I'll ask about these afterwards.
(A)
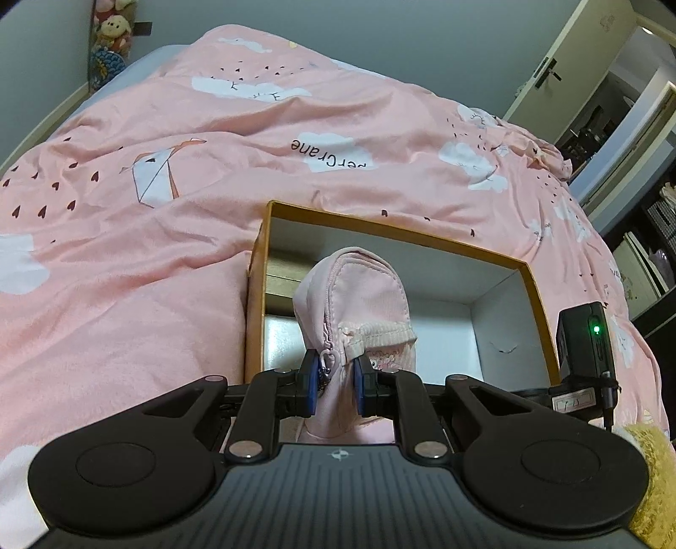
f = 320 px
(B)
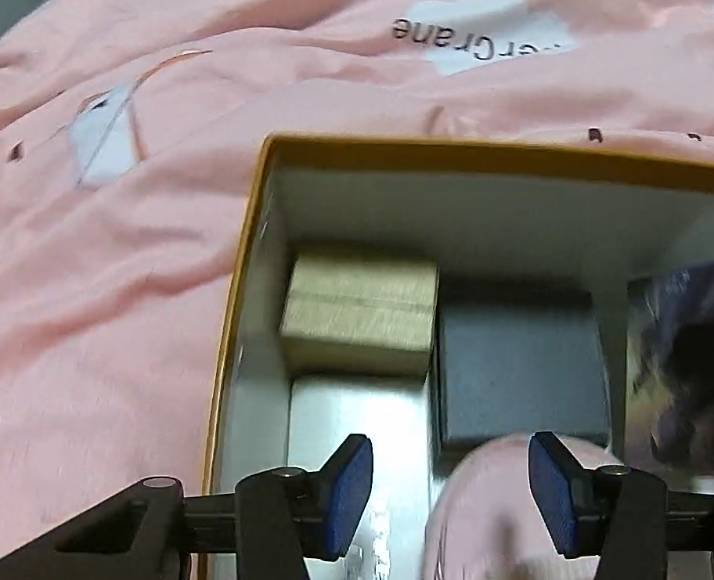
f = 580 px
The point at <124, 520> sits 0.087 m from the camera.
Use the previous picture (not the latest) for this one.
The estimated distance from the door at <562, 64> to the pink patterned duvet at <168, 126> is 2.206 m.
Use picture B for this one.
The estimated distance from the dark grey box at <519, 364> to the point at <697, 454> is 0.083 m.
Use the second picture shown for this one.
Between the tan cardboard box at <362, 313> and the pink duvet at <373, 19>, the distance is 0.286 m.
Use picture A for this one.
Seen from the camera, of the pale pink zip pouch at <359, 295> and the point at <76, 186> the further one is the point at <76, 186>.
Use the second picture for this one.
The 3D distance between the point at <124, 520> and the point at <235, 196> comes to 0.206 m.
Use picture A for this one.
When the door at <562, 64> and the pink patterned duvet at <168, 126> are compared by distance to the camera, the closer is the pink patterned duvet.
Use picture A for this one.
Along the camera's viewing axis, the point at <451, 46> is 1.376 m out.
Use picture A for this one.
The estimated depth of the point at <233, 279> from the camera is 0.262 m.
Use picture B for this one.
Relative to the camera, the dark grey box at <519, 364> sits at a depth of 0.236 m.
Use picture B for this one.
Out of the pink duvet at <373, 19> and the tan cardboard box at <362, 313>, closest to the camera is the tan cardboard box.
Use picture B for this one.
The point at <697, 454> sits 0.181 m from the camera.
